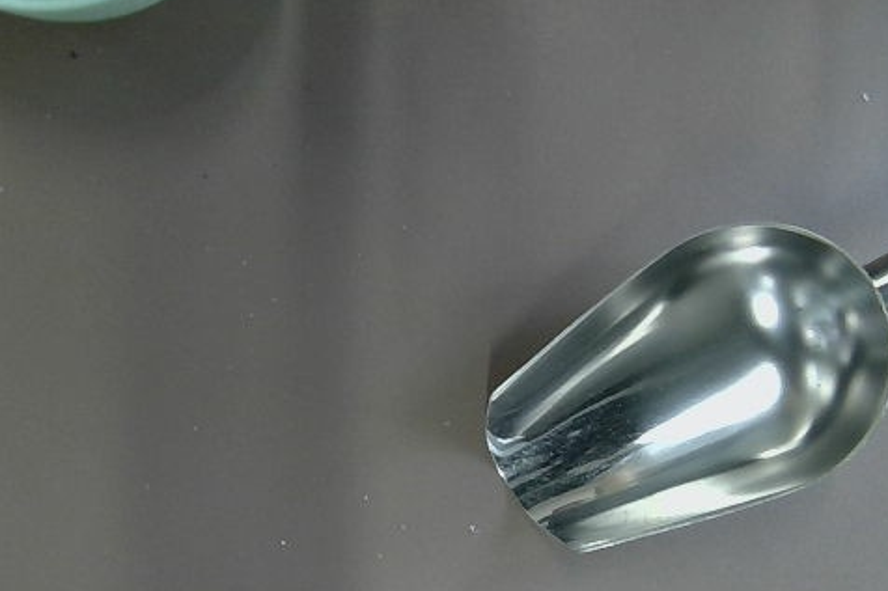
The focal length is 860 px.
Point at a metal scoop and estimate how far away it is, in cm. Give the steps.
Pixel: (698, 390)
Endpoints: (764, 227), (841, 458)
Size in pixels = √((841 - 764)² + (458 - 227)²) = 243 px
True size ≈ 8.5 cm
Depth = focal length · true size / size in pixels = 860 · 8.5 / 243 = 30.1 cm
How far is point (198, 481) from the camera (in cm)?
33.9
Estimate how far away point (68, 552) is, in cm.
34.1
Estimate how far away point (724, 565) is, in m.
0.35
